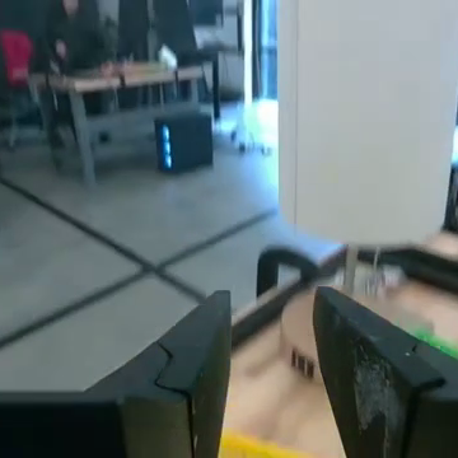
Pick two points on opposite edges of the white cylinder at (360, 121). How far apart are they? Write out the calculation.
Physical span: about 13.8 cm
Endpoints: (279, 121), (454, 121)
Span in pixels = 454 - 279 = 175 px
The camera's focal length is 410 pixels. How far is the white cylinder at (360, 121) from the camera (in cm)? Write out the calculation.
Depth = focal length * physical span / span in pixels = 410 * 13.8 / 175 = 32.3 cm
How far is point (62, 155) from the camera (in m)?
3.92
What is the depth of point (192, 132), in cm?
362.7
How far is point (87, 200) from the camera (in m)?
3.21
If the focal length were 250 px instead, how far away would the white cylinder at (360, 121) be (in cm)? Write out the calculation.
Depth = focal length * physical span / span in pixels = 250 * 13.8 / 175 = 19.7 cm
